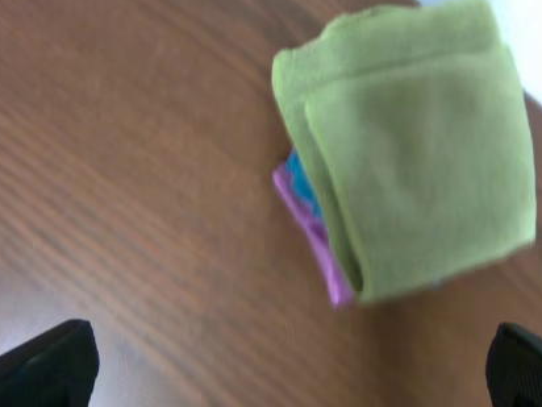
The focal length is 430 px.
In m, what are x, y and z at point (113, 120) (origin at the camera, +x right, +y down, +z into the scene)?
(-0.107, -0.057, 0.294)

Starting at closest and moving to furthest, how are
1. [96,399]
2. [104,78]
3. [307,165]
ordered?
1. [307,165]
2. [96,399]
3. [104,78]

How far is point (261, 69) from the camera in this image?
319mm

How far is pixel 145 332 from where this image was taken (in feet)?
0.92

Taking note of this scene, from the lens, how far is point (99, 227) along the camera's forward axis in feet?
0.93

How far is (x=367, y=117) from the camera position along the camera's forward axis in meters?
0.25

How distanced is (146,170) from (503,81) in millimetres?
239

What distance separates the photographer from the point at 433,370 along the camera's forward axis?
0.31 meters

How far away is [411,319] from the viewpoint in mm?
316

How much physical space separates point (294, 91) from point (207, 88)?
0.09m

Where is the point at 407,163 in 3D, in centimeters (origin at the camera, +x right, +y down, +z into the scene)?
(8.0, -2.3, 24.8)

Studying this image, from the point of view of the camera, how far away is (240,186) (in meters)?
0.30

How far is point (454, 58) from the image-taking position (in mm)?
257

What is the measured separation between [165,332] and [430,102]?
0.22m

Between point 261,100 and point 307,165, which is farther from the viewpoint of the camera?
point 261,100

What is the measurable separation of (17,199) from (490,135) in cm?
30.1
